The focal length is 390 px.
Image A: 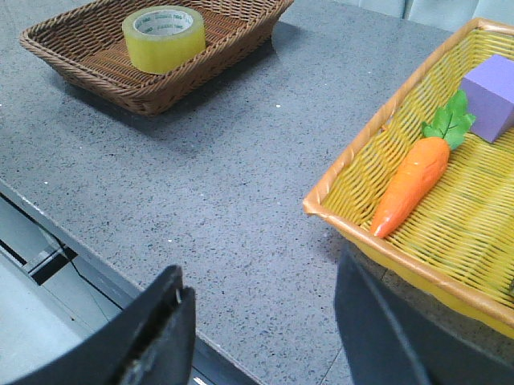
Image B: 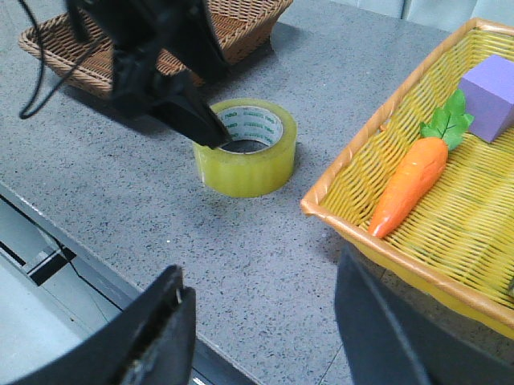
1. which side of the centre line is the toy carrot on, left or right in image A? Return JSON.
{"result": "right"}
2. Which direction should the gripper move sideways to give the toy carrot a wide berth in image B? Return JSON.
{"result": "left"}
